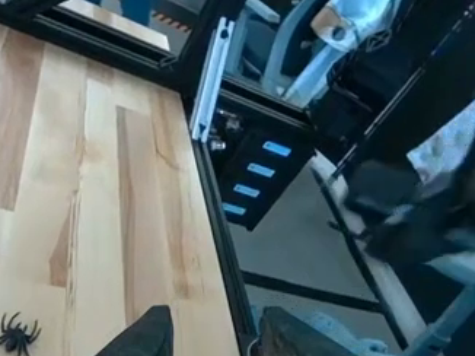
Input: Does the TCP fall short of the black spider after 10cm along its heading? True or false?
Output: true
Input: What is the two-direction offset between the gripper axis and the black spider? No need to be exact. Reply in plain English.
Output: The gripper is lined up with the black spider once it moves 11cm to the left and 10cm down.
